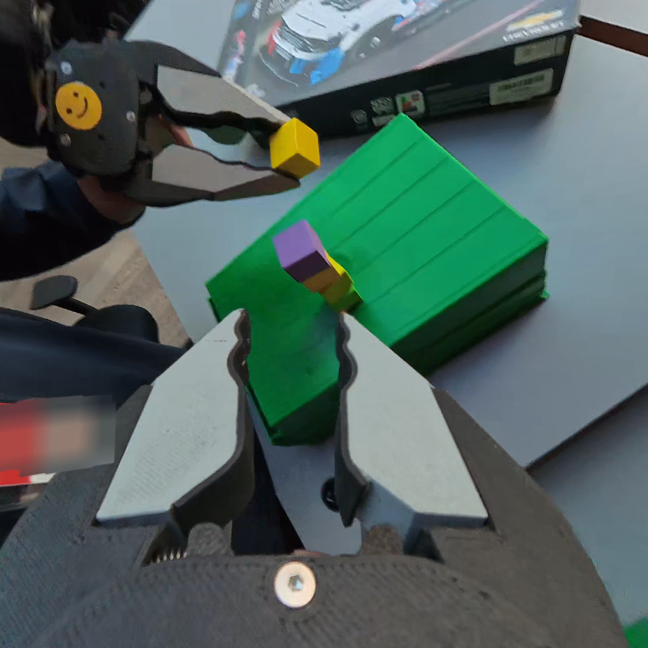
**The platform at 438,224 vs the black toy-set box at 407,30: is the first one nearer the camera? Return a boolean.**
true

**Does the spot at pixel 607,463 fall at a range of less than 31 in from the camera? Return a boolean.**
true

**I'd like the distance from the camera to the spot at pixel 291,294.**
13.1 in

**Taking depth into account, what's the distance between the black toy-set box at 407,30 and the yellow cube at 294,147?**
12.0 in

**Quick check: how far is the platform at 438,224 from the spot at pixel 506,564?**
11.0 in

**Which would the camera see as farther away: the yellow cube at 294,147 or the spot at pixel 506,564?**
the yellow cube at 294,147

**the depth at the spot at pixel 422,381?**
3.9 in

